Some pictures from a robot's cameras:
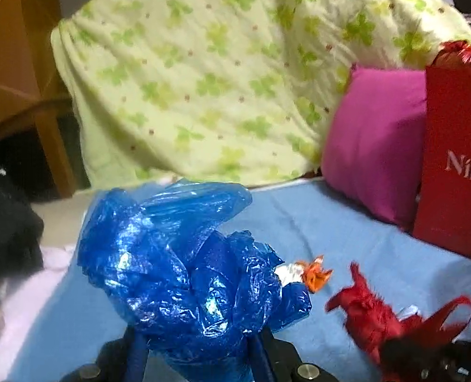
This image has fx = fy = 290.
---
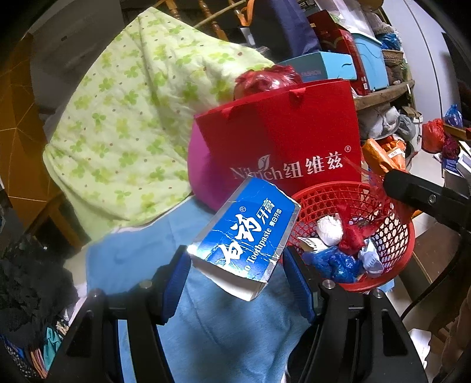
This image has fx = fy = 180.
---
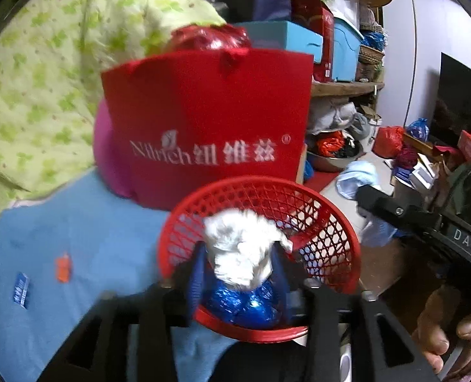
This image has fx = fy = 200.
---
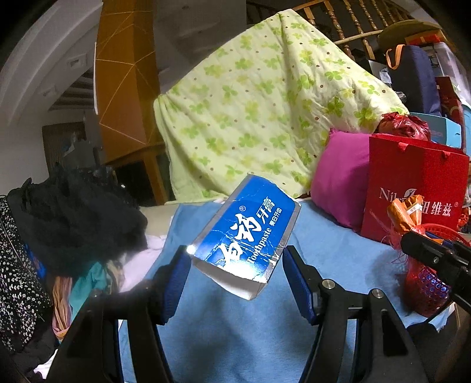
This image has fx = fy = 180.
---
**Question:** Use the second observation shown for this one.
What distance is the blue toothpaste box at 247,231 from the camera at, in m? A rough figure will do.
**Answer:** 0.12 meters

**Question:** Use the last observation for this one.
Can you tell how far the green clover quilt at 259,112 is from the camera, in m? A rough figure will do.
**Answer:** 1.02 meters

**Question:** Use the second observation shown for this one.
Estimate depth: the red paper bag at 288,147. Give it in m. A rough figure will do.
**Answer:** 0.31 meters

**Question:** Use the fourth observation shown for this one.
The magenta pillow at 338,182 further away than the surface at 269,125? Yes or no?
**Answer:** no

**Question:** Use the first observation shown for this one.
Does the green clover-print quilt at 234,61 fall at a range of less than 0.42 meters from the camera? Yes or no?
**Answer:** no

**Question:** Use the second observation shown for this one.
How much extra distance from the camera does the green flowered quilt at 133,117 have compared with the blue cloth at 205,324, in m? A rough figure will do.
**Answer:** 0.58 meters

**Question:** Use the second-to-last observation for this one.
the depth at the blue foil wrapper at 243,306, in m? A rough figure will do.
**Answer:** 0.17 meters

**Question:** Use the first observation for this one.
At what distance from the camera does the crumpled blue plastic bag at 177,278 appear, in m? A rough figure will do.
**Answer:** 0.10 meters

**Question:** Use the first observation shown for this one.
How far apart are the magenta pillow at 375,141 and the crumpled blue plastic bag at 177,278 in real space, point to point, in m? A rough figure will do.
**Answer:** 0.58 meters

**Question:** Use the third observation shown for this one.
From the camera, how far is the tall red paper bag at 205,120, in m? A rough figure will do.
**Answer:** 0.23 meters

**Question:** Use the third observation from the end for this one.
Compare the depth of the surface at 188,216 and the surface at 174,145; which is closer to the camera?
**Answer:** the surface at 188,216

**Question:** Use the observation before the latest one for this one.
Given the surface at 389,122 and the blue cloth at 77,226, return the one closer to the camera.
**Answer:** the blue cloth at 77,226

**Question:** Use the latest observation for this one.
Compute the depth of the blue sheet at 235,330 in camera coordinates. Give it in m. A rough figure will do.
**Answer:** 0.32 meters

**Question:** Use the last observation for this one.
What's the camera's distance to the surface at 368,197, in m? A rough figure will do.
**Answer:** 0.42 meters

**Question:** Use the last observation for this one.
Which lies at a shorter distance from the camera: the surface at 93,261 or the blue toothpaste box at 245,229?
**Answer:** the blue toothpaste box at 245,229

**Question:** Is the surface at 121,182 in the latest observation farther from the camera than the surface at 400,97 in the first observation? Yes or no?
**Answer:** yes

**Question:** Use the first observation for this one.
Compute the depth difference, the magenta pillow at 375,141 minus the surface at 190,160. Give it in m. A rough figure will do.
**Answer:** -0.39 meters

